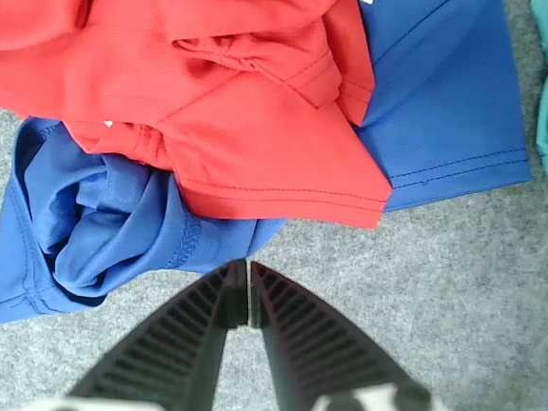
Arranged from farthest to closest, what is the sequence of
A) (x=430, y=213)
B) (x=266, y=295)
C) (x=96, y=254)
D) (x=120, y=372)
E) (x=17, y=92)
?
(x=430, y=213) > (x=17, y=92) > (x=96, y=254) > (x=266, y=295) > (x=120, y=372)

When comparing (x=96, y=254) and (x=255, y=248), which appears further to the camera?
(x=255, y=248)

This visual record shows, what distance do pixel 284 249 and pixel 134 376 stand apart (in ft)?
0.534

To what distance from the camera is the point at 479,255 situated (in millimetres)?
236

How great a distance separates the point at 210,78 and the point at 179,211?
0.187 feet

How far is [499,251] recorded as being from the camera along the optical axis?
0.235 meters

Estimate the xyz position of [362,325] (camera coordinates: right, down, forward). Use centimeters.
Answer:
(5.1, 7.0, 25.0)

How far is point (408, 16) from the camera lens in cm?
19.7

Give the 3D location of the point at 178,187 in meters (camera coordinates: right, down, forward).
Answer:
(-0.042, -0.008, 0.189)

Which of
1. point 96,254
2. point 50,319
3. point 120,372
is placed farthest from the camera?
point 50,319

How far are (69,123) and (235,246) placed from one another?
0.093 m

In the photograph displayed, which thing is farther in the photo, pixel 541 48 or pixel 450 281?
pixel 450 281

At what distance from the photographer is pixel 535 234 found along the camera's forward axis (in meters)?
0.231

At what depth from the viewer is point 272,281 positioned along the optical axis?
0.123 meters

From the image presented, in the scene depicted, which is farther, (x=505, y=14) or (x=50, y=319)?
(x=50, y=319)

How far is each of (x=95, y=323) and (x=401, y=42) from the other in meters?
0.234

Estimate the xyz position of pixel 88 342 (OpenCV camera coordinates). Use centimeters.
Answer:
(-11.5, 8.5, 26.8)

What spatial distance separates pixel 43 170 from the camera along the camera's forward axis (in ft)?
0.644

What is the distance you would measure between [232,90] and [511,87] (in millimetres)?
137

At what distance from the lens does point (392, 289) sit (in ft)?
0.801

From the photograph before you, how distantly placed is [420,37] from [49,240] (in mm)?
200

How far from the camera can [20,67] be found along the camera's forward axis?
19.4cm

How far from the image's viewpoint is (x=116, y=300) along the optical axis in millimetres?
260
